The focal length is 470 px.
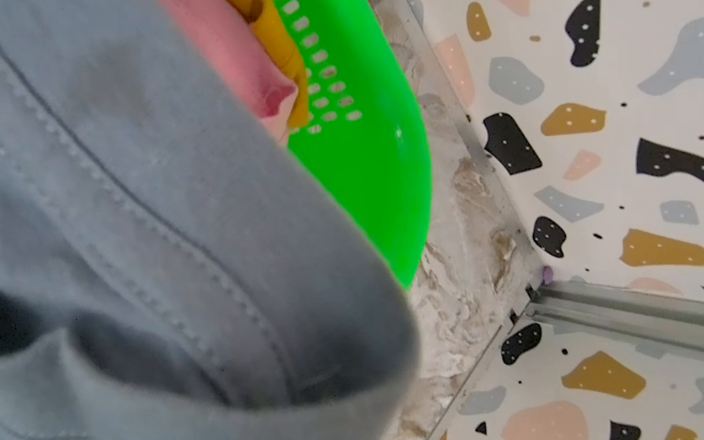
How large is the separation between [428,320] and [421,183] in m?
0.184

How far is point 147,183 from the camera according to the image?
67mm

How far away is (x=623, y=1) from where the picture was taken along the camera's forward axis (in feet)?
1.037

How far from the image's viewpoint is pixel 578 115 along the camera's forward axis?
37.9cm

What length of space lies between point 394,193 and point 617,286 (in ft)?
1.086

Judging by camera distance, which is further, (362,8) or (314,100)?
(314,100)

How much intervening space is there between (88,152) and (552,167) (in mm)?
402

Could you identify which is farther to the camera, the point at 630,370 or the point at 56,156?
the point at 630,370

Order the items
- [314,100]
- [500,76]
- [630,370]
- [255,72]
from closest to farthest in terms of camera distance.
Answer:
1. [255,72]
2. [314,100]
3. [500,76]
4. [630,370]

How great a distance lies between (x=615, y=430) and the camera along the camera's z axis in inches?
16.85

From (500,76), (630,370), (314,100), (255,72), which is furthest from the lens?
(630,370)

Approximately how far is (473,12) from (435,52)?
0.040m

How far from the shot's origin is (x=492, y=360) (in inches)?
20.36

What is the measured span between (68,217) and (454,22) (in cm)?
34.9

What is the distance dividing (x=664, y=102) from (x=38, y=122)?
14.22 inches

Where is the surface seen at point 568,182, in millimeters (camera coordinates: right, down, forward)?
(156, -24, 424)

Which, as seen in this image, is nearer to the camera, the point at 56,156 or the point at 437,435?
the point at 56,156

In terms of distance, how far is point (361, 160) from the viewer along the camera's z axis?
0.227 m

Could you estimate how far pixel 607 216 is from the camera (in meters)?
0.429

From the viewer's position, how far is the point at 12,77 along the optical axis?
0.203ft

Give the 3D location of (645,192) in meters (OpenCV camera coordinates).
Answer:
(0.192, -0.014, 0.397)

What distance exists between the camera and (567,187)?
1.402 feet

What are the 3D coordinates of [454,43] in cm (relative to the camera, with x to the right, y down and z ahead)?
(6.6, -11.5, 38.3)
